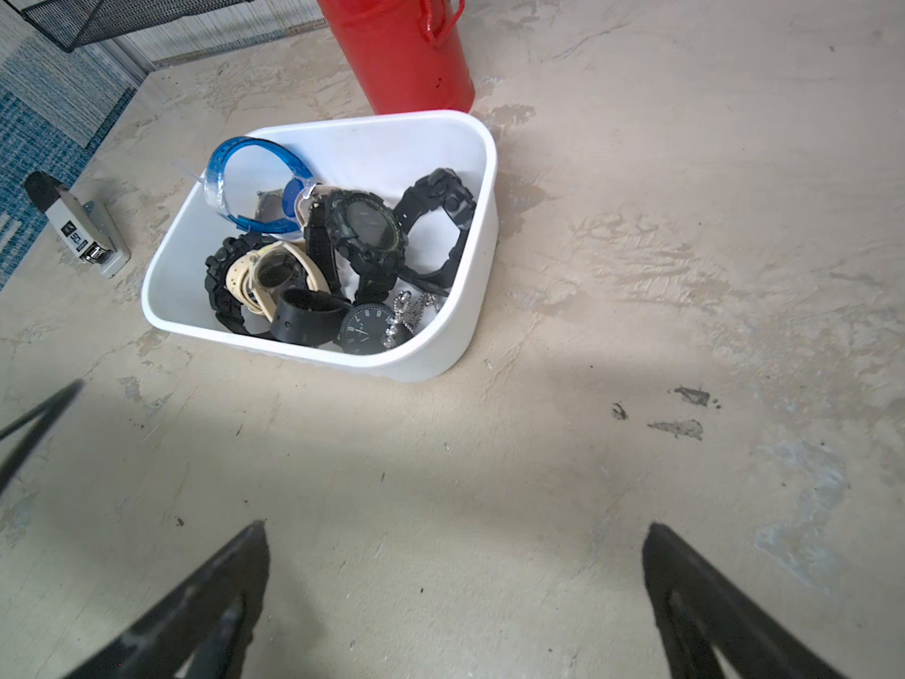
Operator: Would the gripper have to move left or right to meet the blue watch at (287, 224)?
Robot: left
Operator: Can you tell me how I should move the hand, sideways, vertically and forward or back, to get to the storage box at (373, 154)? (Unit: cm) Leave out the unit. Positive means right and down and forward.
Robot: (-6.5, -7.4, 25.5)
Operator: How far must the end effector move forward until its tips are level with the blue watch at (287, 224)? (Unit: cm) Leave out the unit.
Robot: 26.4
